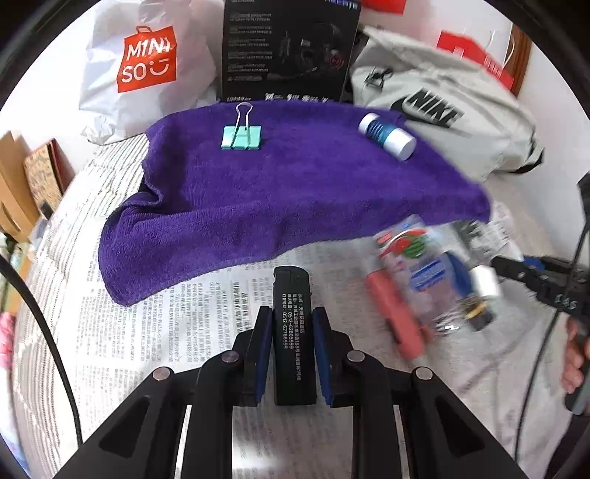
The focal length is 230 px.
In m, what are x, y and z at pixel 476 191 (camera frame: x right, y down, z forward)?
(0.205, -0.071, 0.180)

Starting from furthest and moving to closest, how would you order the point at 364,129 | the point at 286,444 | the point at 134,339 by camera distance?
1. the point at 364,129
2. the point at 134,339
3. the point at 286,444

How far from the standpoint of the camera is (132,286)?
0.120m

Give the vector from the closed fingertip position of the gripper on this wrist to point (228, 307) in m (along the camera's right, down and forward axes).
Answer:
(-0.038, -0.003, 0.001)

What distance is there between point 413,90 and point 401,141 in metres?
0.149

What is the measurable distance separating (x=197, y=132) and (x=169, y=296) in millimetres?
202

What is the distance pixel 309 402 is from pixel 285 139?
256 mm

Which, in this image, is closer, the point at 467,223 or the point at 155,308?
the point at 155,308

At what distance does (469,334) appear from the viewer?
0.129m

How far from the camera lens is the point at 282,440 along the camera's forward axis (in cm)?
8.7

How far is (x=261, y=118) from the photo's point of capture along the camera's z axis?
0.826 ft

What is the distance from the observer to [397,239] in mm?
127

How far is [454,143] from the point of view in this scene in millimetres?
265

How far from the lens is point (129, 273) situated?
11.6 cm

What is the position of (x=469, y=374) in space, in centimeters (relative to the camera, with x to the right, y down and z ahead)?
(12.8, 8.5, 10.7)

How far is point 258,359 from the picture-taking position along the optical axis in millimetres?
79

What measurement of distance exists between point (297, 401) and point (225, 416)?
0.051 metres

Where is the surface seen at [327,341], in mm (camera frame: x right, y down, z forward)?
(15, 35, 88)

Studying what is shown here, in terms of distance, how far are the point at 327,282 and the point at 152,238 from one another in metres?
0.114

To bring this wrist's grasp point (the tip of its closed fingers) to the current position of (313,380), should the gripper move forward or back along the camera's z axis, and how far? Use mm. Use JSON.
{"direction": "back", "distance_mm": 33}

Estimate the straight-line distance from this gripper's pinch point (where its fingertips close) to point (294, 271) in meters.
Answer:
0.026

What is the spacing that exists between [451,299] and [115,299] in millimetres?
213

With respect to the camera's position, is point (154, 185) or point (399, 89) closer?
point (154, 185)

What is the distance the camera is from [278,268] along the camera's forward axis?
0.441 feet

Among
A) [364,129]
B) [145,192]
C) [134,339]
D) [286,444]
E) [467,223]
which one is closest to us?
[286,444]

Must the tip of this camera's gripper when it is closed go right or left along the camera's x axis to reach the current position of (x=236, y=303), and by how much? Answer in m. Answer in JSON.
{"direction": "left", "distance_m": 0.033}

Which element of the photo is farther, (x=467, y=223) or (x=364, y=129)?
(x=364, y=129)
